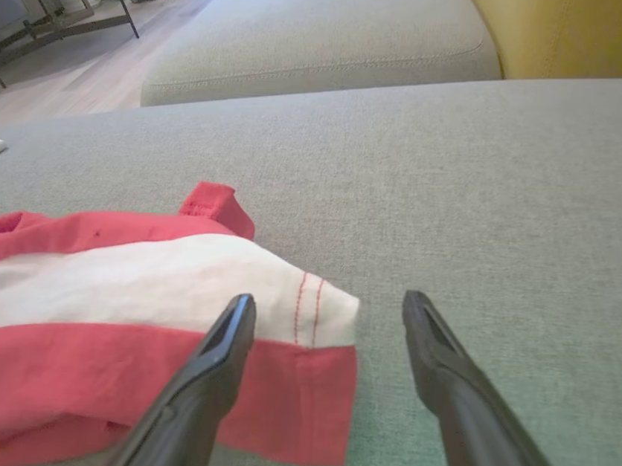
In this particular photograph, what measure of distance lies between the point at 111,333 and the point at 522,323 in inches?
6.47

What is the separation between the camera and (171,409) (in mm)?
68

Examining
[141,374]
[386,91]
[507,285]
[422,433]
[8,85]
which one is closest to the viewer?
[141,374]

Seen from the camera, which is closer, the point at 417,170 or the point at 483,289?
the point at 483,289

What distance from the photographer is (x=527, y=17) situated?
47.6 centimetres

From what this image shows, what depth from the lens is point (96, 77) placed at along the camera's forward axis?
1766 mm

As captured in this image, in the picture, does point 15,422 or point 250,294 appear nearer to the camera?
point 250,294

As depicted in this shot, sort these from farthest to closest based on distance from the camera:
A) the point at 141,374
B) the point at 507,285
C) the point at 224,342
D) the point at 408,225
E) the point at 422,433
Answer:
the point at 408,225 → the point at 507,285 → the point at 422,433 → the point at 141,374 → the point at 224,342

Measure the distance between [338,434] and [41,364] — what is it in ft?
0.34

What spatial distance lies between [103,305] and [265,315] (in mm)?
57

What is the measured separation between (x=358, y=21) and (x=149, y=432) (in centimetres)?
62.4

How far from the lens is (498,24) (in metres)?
0.56

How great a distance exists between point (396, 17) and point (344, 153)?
1.337ft

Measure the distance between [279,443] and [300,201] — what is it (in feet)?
0.49

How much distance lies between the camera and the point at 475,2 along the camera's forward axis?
0.67 meters

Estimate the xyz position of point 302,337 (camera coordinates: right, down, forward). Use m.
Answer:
(-0.003, 0.031, 0.106)

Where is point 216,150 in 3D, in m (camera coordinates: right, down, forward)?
(-0.076, -0.066, 0.307)

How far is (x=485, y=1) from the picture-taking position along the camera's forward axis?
2.029ft

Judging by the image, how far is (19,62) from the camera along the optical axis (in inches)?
87.28

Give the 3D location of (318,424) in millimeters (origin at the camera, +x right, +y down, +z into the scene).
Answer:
(3, 65, 118)

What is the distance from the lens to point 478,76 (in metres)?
0.53

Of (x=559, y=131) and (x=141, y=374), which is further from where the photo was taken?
(x=559, y=131)

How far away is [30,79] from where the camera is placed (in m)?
1.94
